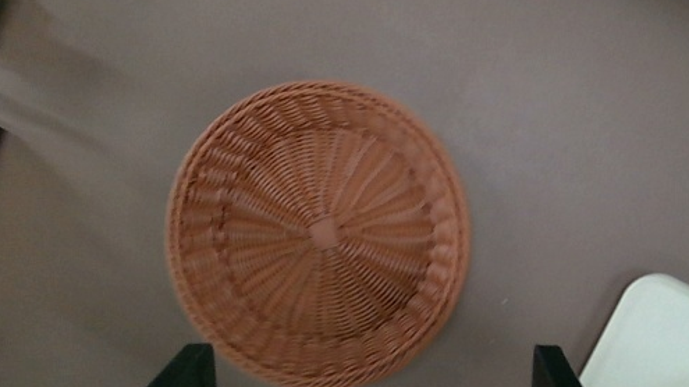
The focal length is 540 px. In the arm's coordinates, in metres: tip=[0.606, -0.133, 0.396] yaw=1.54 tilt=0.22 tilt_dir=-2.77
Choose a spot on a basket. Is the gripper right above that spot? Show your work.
Basket: pixel (319, 234)
Going straight down, the gripper lands at: (437, 244)
Error right in the picture ≈ -0.120 m
Error up in the picture ≈ 0.009 m
Picture right, in the arm's axes = (cos(yaw), sin(yaw)) = (cos(1.54), sin(1.54)) = (0.031, 1.000)
Picture up, in the arm's axes = (-sin(yaw), cos(yaw)) = (-1.000, 0.031)
Move = error right × picture right + error up × picture up = -0.120 × (0.031, 1.000) + 0.009 × (-1.000, 0.031) = (-0.013, -0.120) m
New position = tip + move = (0.606, -0.133) + (-0.013, -0.120) = (0.593, -0.253) m
Length of the move = √((-0.013)² + (-0.120)²) = 0.121 m
Lined up (within 0.02 m)? 0.121 ≥ 0.02, so no
